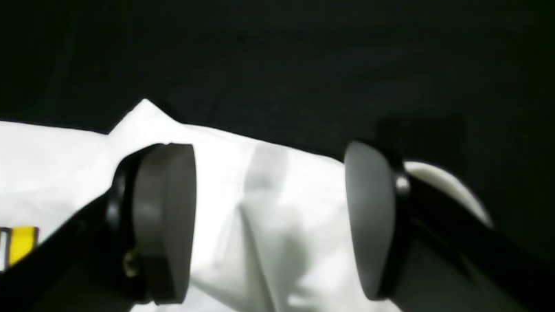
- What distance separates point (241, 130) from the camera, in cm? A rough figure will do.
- About 22 cm
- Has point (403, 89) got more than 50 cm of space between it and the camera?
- Nope
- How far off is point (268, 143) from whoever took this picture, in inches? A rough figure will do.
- About 8 in
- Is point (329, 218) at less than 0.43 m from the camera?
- Yep
